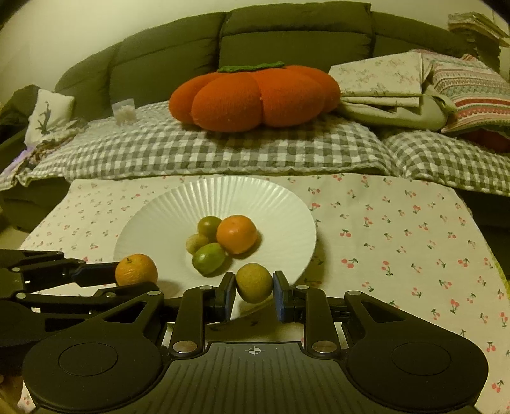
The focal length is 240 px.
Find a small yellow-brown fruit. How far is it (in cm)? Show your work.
Position in the image: (254, 282)
Endpoints: (241, 266), (265, 298)
Span in the image = sqrt((265 - 241)^2 + (298 - 266)^2) = 40 px
Real span: about 2.3 cm
Depth = focal length * real span / span in the image = 240 * 2.3 / 40 = 13.8 cm
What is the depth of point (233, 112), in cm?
35.7
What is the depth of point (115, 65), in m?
0.83
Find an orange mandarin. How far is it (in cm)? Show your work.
Position in the image: (236, 234)
Endpoints: (222, 219), (251, 248)
Span in the image = sqrt((251 - 222)^2 + (248 - 219)^2) = 41 px
Real span: about 4.2 cm
Depth = focal length * real span / span in the image = 240 * 4.2 / 41 = 24.6 cm
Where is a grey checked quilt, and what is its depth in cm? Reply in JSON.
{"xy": [223, 153], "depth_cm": 39.5}
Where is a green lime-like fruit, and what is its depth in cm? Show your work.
Position in the image: (209, 258)
Endpoints: (197, 269), (222, 247)
Span in the image = sqrt((222 - 197)^2 + (269 - 247)^2) = 33 px
Real span: about 3.3 cm
Depth = focal length * real span / span in the image = 240 * 3.3 / 33 = 24.0 cm
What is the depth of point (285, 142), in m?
0.39
